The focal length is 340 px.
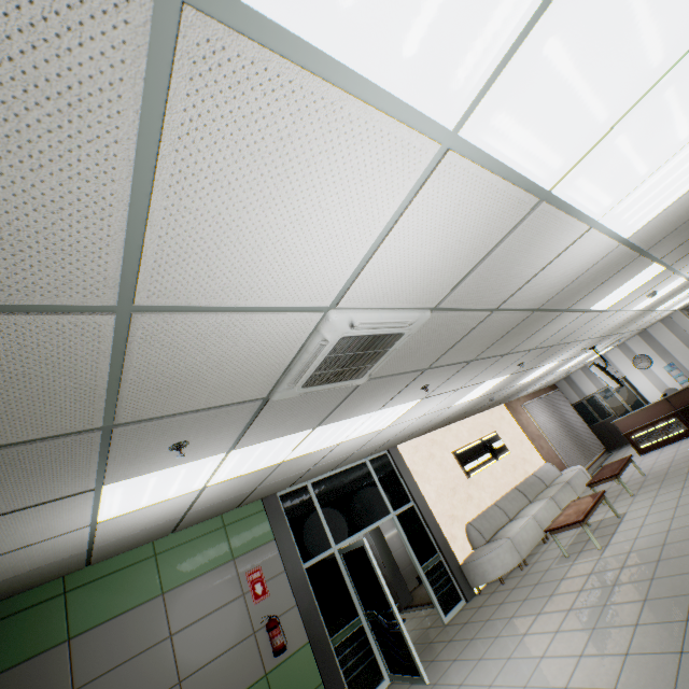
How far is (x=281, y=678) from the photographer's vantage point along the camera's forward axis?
4773mm

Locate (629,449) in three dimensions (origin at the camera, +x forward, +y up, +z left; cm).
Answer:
(1262, -385, -1044)

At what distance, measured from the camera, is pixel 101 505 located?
2.89 m

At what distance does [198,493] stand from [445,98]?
4.33 meters

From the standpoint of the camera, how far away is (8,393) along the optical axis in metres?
1.40

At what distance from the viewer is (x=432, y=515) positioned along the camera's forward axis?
7672 millimetres

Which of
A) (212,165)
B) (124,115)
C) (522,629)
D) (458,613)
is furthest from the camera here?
(458,613)

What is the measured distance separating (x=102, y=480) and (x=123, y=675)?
11.2 feet

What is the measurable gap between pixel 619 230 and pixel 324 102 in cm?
318

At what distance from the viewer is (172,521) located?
4520mm

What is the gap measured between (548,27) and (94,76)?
1.36m

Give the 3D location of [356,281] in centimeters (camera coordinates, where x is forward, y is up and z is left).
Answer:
(185, 34, -7)

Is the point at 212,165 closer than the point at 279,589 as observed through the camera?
Yes

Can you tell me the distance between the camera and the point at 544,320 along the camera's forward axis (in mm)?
4508

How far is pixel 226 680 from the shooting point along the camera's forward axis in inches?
177

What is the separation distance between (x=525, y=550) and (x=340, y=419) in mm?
6066

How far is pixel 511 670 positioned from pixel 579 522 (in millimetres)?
3090

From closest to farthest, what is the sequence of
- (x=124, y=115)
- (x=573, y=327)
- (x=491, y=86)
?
(x=124, y=115), (x=491, y=86), (x=573, y=327)

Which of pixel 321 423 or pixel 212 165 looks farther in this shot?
pixel 321 423

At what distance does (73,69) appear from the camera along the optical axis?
0.73 meters

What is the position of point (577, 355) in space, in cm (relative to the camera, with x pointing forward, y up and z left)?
(1013, -33, -686)

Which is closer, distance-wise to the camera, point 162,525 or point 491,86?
point 491,86

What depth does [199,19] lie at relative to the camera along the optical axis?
0.75 meters
